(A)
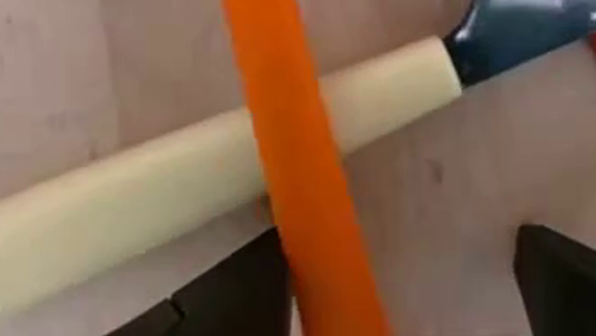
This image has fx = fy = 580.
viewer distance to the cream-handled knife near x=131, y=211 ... 95 mm
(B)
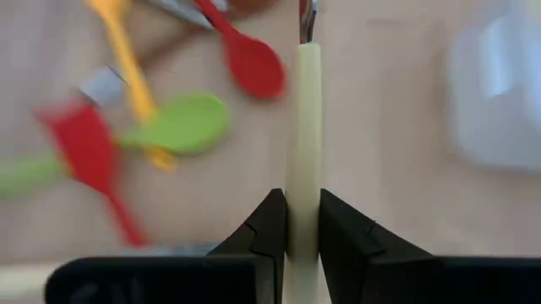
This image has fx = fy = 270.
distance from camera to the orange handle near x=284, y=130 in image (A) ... 86 mm
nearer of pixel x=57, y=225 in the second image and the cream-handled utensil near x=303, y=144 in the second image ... The cream-handled utensil near x=303, y=144 in the second image
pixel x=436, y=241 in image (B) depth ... 227 mm
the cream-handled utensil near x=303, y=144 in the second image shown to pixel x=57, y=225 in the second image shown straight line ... 217 mm
